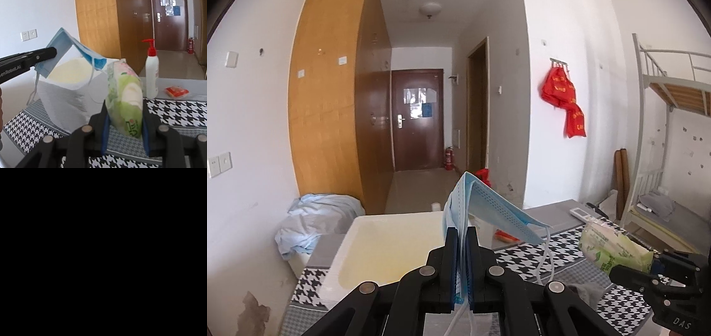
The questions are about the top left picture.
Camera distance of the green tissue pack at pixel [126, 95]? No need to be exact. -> 99 mm
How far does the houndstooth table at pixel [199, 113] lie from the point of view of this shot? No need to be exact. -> 308 mm
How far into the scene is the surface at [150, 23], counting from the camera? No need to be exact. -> 3057 mm
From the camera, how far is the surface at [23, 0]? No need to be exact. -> 889 mm
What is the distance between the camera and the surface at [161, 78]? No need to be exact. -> 539 mm
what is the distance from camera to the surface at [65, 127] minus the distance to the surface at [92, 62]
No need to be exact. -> 141 mm
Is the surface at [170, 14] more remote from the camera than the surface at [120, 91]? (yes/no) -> yes
